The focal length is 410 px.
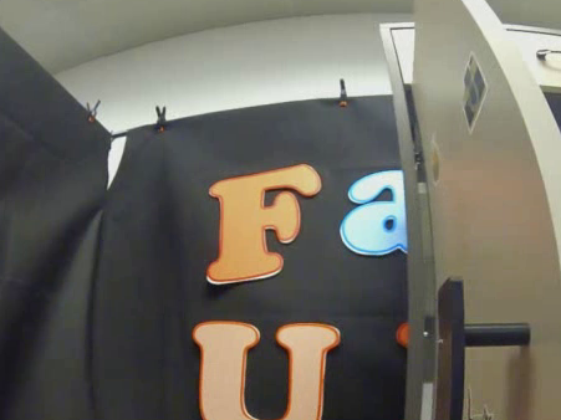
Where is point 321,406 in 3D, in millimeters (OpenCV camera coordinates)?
(100, 526, 835)

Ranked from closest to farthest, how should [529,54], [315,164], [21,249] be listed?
[529,54], [21,249], [315,164]

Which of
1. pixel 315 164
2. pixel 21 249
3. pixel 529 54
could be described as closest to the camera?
pixel 529 54

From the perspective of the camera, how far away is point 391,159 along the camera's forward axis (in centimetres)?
109.0

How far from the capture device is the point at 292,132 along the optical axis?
1207 mm

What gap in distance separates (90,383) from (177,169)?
773 mm

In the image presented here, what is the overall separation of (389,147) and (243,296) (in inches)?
24.69

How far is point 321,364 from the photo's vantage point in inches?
34.41

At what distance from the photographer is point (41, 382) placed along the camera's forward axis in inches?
30.44

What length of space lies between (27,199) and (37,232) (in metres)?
0.10

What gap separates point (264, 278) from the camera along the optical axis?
1.01 m

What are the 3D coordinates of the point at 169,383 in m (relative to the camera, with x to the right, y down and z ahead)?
(-0.309, 0.525, 0.961)

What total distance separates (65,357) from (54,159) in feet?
2.02

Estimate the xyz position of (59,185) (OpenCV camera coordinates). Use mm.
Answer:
(-621, -109, 1015)

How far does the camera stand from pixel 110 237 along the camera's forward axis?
111.6cm

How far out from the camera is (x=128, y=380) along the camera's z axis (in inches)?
36.04

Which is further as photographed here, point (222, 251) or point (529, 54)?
point (222, 251)

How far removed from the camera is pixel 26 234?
854mm

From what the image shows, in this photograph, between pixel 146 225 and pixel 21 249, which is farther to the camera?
pixel 146 225

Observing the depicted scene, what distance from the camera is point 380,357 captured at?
0.85m

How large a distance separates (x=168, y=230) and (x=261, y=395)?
1.989ft

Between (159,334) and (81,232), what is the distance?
0.41 m
